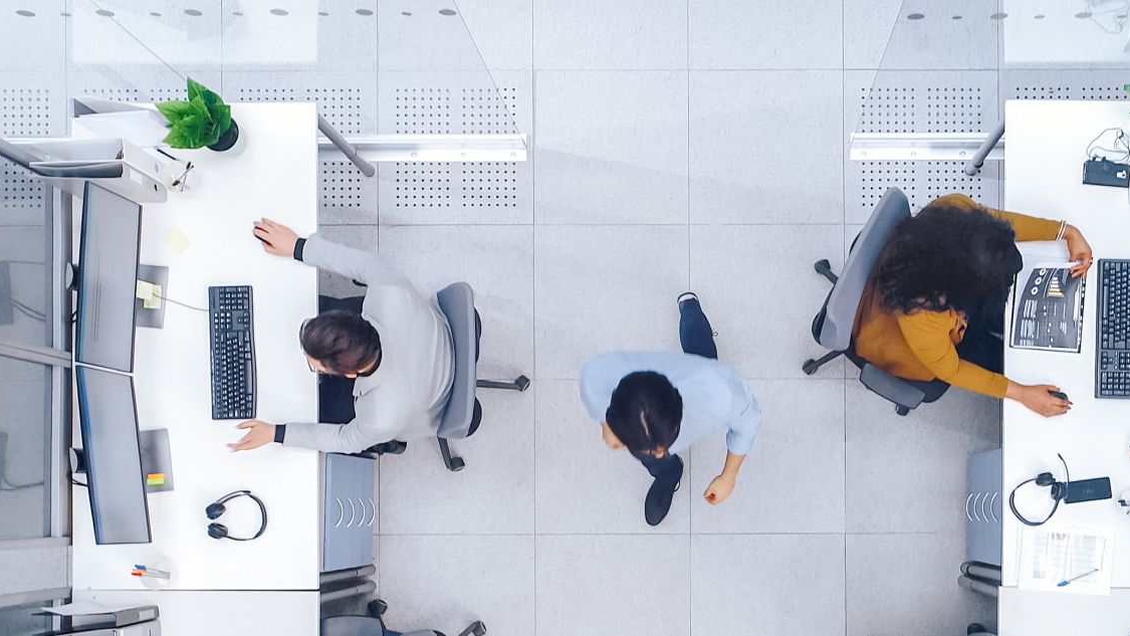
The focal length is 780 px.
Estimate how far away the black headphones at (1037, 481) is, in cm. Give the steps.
Edge pixels: (1007, 509), (1065, 465)
True size across the view ≈ 21.7 cm
Apparent size = √((1065 − 1007)² + (509 − 465)²) = 73 px
Distance = focal length × true size ÷ apparent size = 780 × 21.7 ÷ 73 = 231.9 cm
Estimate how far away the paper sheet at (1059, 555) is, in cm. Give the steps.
Edge pixels: (1018, 559), (1110, 559)
True size across the view ≈ 27.8 cm
Apparent size = 1110 − 1018 = 92 px
Distance = focal length × true size ÷ apparent size = 780 × 27.8 ÷ 92 = 235.7 cm
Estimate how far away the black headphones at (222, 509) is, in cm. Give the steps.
Edge pixels: (204, 515), (268, 515)
True size across the view ≈ 19.4 cm
Apparent size = 268 − 204 = 64 px
Distance = focal length × true size ÷ apparent size = 780 × 19.4 ÷ 64 = 236.4 cm
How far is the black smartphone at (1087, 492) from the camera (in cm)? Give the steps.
Edge pixels: (1062, 493), (1111, 487)
True size across the view ≈ 14.7 cm
Apparent size = √((1111 − 1062)² + (493 − 487)²) = 49 px
Distance = focal length × true size ÷ apparent size = 780 × 14.7 ÷ 49 = 234.0 cm
